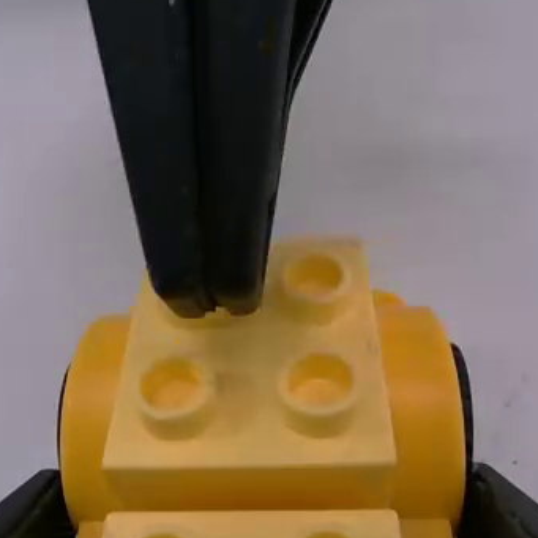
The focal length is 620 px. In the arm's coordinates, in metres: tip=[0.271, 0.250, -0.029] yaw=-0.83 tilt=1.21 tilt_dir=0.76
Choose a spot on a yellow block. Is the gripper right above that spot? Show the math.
Yellow block: pixel (257, 410)
Spot straight below the gripper: (262, 502)
Offset right in the picture ≈ 0.001 m
Offset up in the picture ≈ -0.001 m
Picture right, in the arm's axes = (cos(yaw), sin(yaw)) = (cos(-0.83), sin(-0.83)) = (0.675, -0.738)
Picture up, in the arm's axes = (-sin(yaw), cos(yaw)) = (0.738, 0.675)
Move = offset right × picture right + offset up × picture up = 0.001 × (0.675, -0.738) + (-0.001) × (0.738, 0.675) = (0.000, -0.001) m
Goal = tip + move = (0.271, 0.250) + (0.000, -0.001) = (0.271, 0.249) m
Length of the move = √(0.000² + (-0.001)²) = 0.001 m
Lined up (within 0.02 m)? 0.001 < 0.02, so yes
